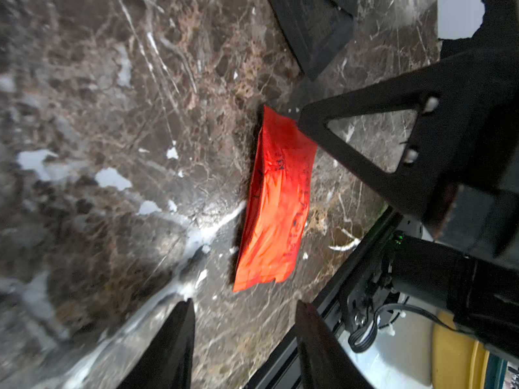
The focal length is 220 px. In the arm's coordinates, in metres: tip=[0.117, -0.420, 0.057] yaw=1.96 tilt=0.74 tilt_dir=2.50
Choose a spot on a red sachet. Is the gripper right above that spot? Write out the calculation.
Red sachet: pixel (278, 200)
Where the gripper would land: (207, 274)
Offset right in the picture ≈ 0.042 m
Offset up in the picture ≈ 0.039 m
Picture right, in the arm's axes = (cos(yaw), sin(yaw)) = (cos(1.96), sin(1.96)) = (-0.379, 0.925)
Picture up, in the arm's axes = (-sin(yaw), cos(yaw)) = (-0.925, -0.379)
Move = offset right × picture right + offset up × picture up = 0.042 × (-0.379, 0.925) + 0.039 × (-0.925, -0.379) = (-0.052, 0.024) m
New position = tip + move = (0.117, -0.420) + (-0.052, 0.024) = (0.065, -0.396) m
Length of the move = √((-0.052)² + 0.024²) = 0.057 m
Lined up (within 0.02 m)? 0.057 ≥ 0.02, so no
